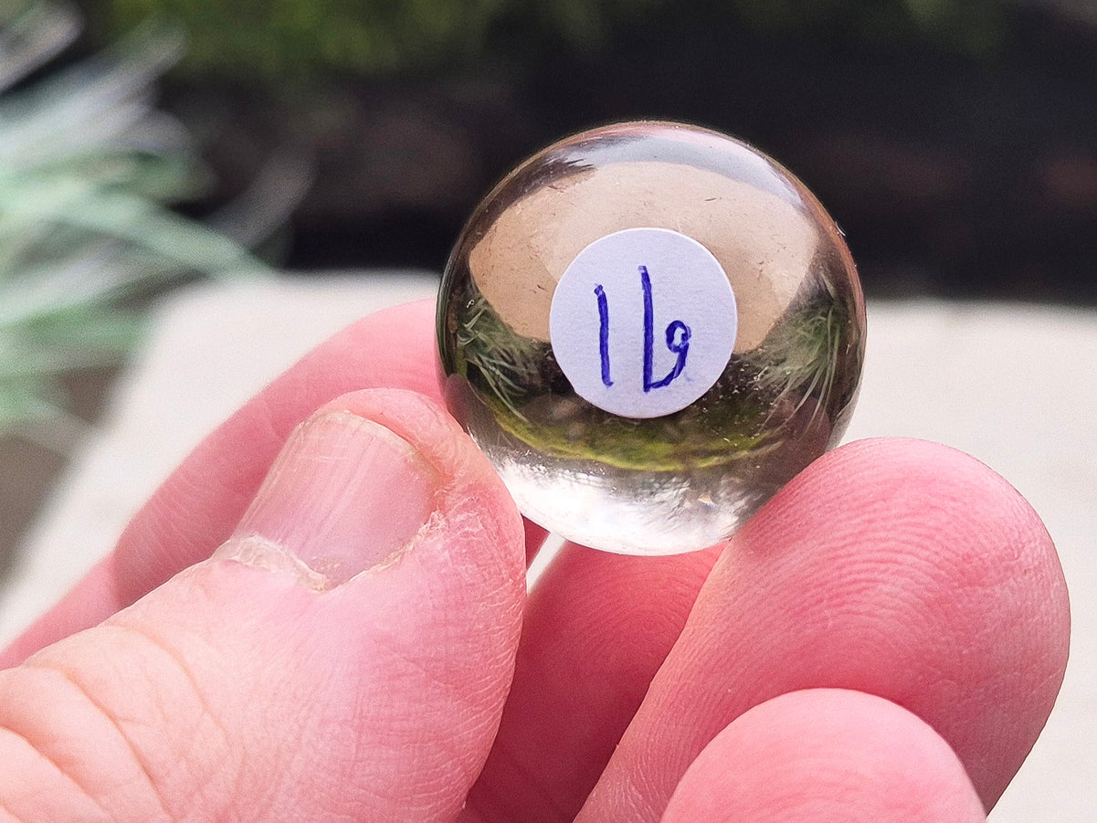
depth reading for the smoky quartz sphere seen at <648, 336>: 10.6 centimetres
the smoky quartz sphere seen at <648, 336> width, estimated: 2.3 centimetres
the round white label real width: 1.0 centimetres
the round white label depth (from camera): 10.6 centimetres
